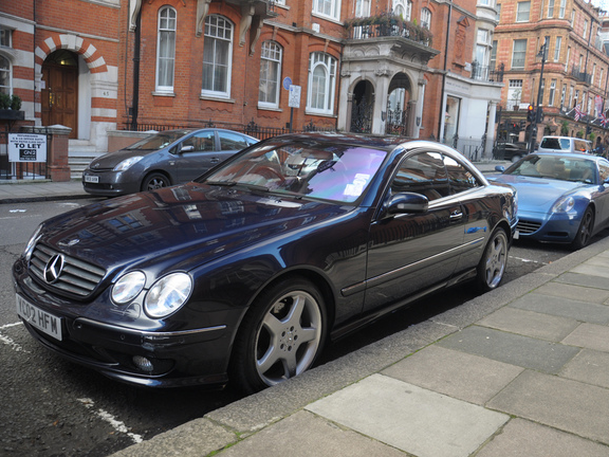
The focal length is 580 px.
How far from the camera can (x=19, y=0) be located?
15.8 metres

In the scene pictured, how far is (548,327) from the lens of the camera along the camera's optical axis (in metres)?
4.45

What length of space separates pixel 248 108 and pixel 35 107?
761 cm

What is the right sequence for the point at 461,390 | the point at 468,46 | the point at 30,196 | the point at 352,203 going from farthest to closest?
the point at 468,46 → the point at 30,196 → the point at 352,203 → the point at 461,390

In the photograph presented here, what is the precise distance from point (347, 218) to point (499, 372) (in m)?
1.35

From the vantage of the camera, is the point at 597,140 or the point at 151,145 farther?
the point at 597,140

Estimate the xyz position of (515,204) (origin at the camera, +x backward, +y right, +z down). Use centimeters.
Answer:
(-650, 238, -27)

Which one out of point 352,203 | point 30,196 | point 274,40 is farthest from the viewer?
point 274,40

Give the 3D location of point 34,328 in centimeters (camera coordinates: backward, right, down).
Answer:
(-332, -154, 57)

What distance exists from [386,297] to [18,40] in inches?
613

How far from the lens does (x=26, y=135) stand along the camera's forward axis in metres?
13.7

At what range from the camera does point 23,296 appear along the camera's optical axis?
338 cm

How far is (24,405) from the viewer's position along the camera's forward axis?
3.14 meters

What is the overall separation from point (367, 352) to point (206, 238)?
1278 mm

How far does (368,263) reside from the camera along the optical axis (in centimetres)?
394

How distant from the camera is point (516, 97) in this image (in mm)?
57309

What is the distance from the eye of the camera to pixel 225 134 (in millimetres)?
12688

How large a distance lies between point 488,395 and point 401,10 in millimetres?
28182

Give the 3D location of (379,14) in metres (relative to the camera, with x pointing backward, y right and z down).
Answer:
(-26.64, 3.44, -9.87)

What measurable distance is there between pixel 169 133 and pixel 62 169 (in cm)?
386

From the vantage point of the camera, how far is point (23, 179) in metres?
14.1

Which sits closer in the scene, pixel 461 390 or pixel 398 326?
pixel 461 390

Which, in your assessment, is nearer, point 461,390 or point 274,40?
point 461,390
